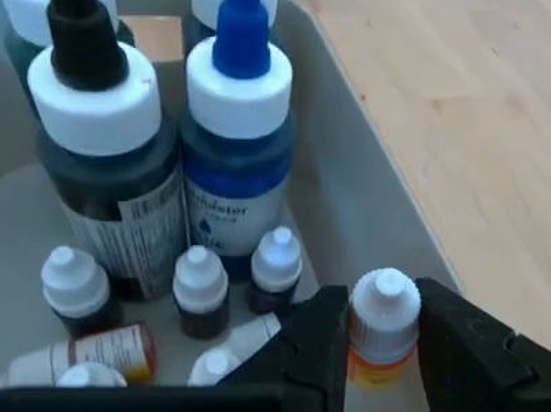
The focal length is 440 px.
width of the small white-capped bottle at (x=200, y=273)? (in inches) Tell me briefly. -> My estimate is 0.6 inches.
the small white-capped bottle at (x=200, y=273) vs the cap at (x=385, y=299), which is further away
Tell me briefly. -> I think the small white-capped bottle.
